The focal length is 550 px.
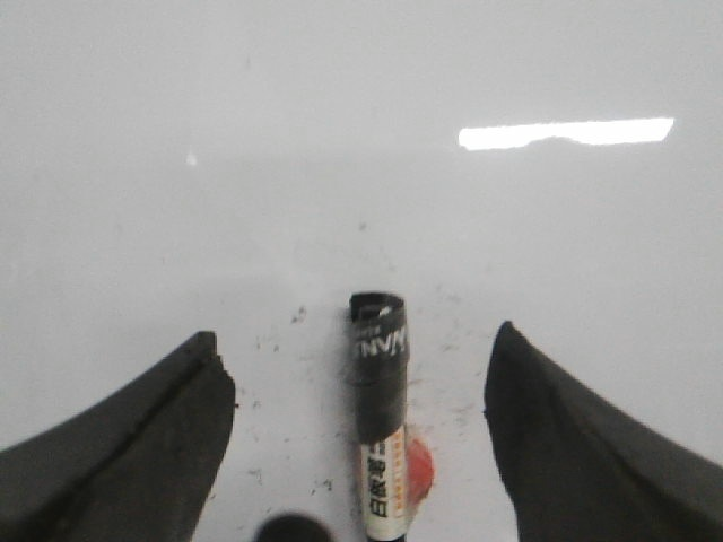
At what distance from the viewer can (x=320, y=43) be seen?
0.194 meters

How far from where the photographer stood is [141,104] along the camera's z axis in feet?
0.672

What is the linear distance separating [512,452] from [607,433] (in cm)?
3.0

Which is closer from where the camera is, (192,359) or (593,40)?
(192,359)

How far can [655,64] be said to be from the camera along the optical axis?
0.185 meters

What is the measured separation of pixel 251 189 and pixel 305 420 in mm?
94

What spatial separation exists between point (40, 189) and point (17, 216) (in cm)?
1.5

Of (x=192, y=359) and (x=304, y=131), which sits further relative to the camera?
(x=304, y=131)

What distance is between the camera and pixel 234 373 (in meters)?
0.220

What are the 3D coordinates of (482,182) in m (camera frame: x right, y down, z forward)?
(0.043, -0.023, 0.198)

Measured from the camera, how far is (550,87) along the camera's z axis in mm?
190

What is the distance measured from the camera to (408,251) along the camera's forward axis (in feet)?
0.673

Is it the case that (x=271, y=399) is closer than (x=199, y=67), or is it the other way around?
(x=199, y=67)

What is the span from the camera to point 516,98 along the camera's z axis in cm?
19.1

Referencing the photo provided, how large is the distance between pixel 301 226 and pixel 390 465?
3.60 inches

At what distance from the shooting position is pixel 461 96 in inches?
7.59

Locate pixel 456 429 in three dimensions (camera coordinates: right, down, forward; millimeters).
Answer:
(37, 72, 217)

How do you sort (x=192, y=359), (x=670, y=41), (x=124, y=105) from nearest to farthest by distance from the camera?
1. (x=192, y=359)
2. (x=670, y=41)
3. (x=124, y=105)

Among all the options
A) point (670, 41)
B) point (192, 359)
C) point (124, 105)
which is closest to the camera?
point (192, 359)

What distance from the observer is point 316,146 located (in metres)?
0.201

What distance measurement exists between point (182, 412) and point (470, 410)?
0.479 feet

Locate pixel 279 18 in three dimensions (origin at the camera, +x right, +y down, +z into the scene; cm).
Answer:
(-2.9, -7.9, 19.3)

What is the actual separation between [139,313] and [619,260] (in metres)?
0.182
